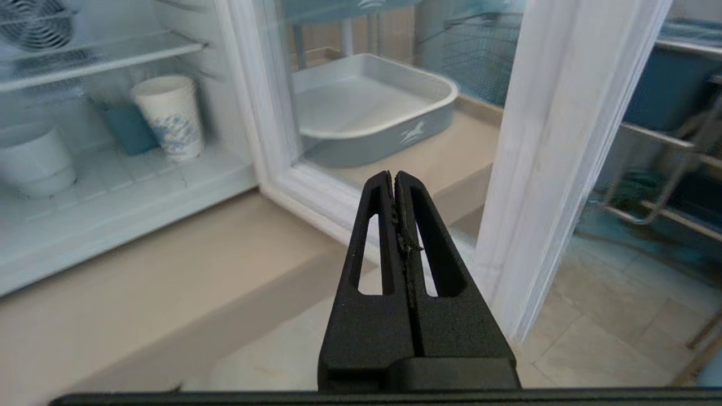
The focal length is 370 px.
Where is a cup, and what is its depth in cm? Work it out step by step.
Location: (35, 160)
Edges: (30, 123), (41, 197)
Apparent size = sqrt((41 - 30)**2 + (197 - 123)**2) = 75 px
Actual size ~ 9.6 cm
Depth = focal length * actual size / apparent size = 370 * 9.6 / 75 = 47.4 cm
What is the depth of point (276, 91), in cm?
39.7
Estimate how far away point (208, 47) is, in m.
0.438
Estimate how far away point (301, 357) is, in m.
0.683
